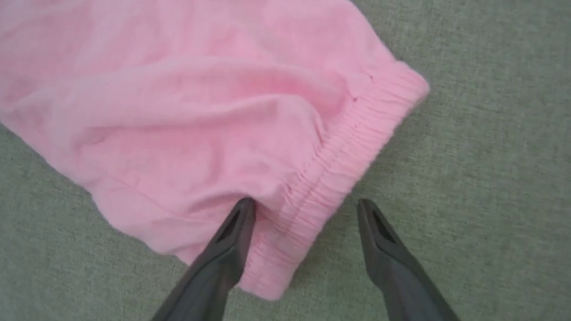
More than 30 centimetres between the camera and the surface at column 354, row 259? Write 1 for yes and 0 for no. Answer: 0
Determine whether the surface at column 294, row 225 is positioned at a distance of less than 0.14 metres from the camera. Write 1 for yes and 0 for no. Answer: 1
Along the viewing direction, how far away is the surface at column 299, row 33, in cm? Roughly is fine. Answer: 12 centimetres.
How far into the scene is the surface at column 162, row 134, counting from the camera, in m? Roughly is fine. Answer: 0.13 metres.
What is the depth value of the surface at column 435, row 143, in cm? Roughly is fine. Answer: 12 centimetres.
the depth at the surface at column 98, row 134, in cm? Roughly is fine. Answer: 14 centimetres.
